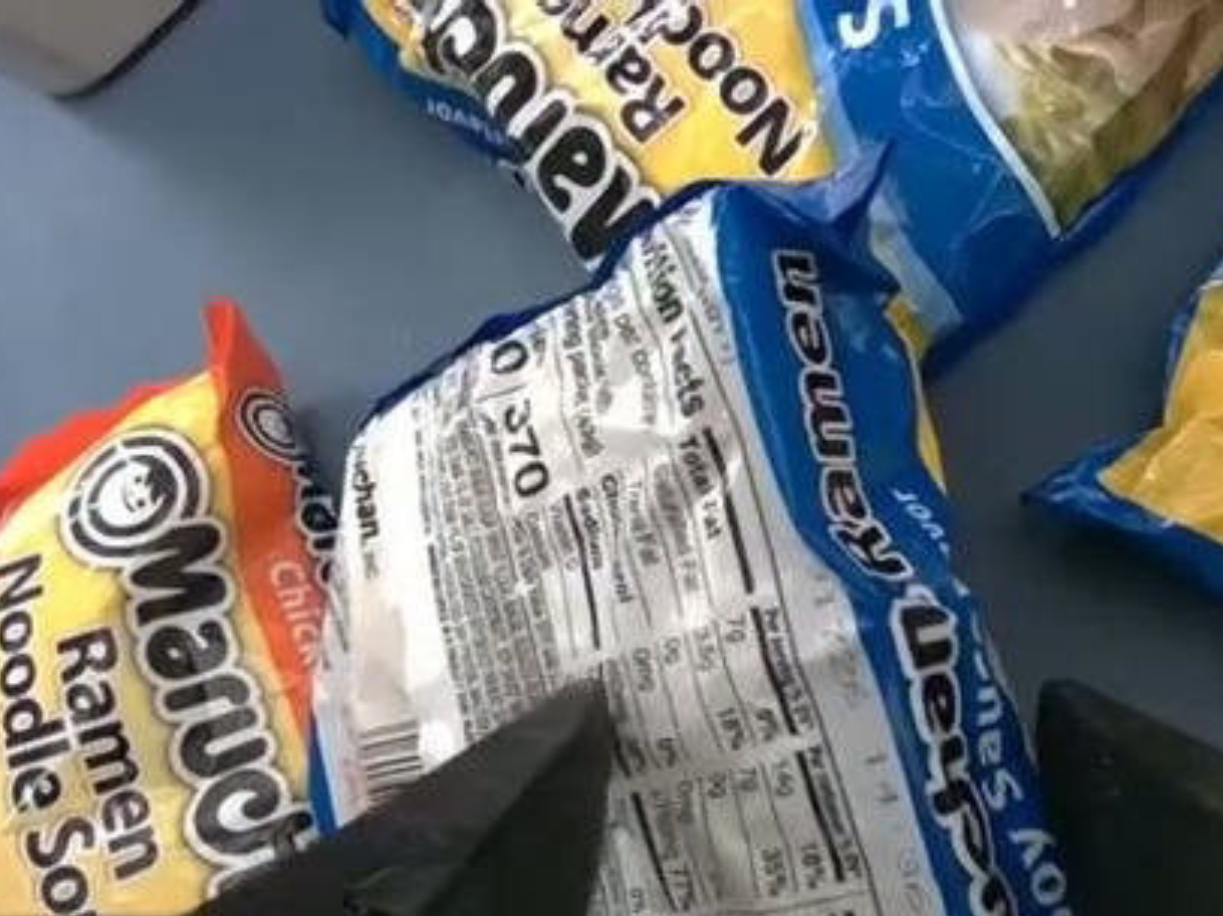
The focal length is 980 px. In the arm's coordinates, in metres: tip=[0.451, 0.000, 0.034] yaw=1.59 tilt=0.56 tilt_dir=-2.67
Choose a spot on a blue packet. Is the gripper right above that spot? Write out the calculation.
Blue packet: pixel (703, 574)
Spot straight below the gripper: (827, 721)
Error right in the picture ~ -0.011 m
Error up in the picture ~ 0.016 m
Picture right, in the arm's axes = (cos(yaw), sin(yaw)) = (cos(1.59), sin(1.59)) = (-0.019, 1.000)
Picture up, in the arm's axes = (-sin(yaw), cos(yaw)) = (-1.000, -0.019)
Move = error right * picture right + error up * picture up = -0.011 * (-0.019, 1.000) + 0.016 * (-1.000, -0.019) = (-0.016, -0.011) m
Goal = tip + move = (0.451, 0.000) + (-0.016, -0.011) = (0.435, -0.011) m
Distance to move = sqrt((-0.016)**2 + (-0.011)**2) = 0.019 m
Lined up (within 0.02 m)? 0.019 < 0.02, so yes
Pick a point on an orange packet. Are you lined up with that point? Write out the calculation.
Orange packet: pixel (37, 694)
Spot straight below the gripper: (827, 721)
Error right in the picture ~ -0.116 m
Error up in the picture ~ 0.003 m
Picture right, in the arm's axes = (cos(yaw), sin(yaw)) = (cos(1.59), sin(1.59)) = (-0.019, 1.000)
Picture up, in the arm's axes = (-sin(yaw), cos(yaw)) = (-1.000, -0.019)
Move = error right * picture right + error up * picture up = -0.116 * (-0.019, 1.000) + 0.003 * (-1.000, -0.019) = (-0.001, -0.116) m
Goal = tip + move = (0.451, 0.000) + (-0.001, -0.116) = (0.450, -0.116) m
Distance to move = sqrt((-0.001)**2 + (-0.116)**2) = 0.116 m
Lined up (within 0.02 m)? 0.116 >= 0.02, so no
